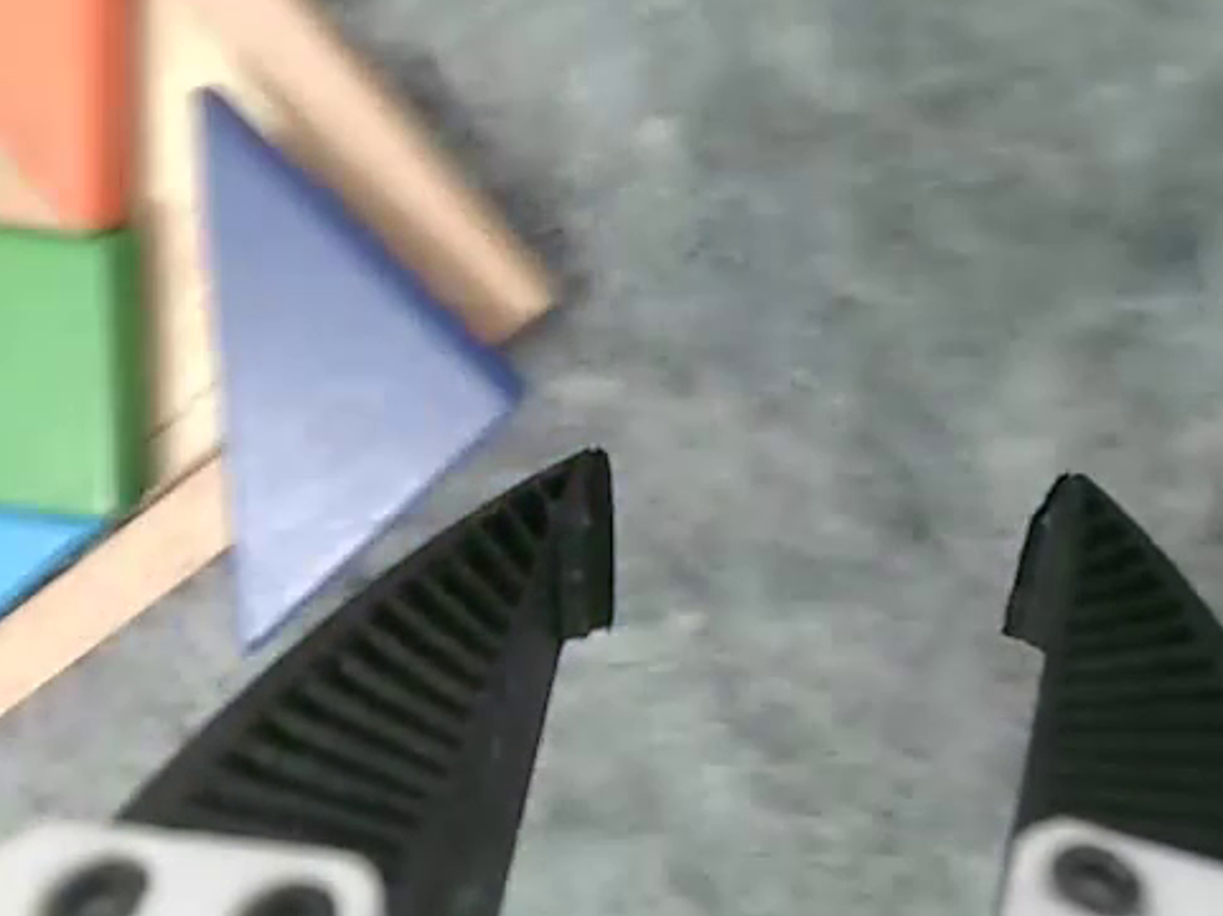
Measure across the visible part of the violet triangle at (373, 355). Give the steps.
Real size: about 3.1 cm
Endpoints: (218, 369), (484, 346)
Size in the image = sqrt((484 - 218)^2 + (369 - 346)^2) = 267 px
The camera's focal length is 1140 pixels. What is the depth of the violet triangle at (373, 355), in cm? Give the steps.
Depth = focal length * real size / size in the image = 1140 * 3.1 / 267 = 13.2 cm
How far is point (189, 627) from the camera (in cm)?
15.8
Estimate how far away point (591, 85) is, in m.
0.139
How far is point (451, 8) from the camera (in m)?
0.137
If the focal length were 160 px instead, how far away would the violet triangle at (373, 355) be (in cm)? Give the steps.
Depth = focal length * real size / size in the image = 160 * 3.1 / 267 = 1.9 cm
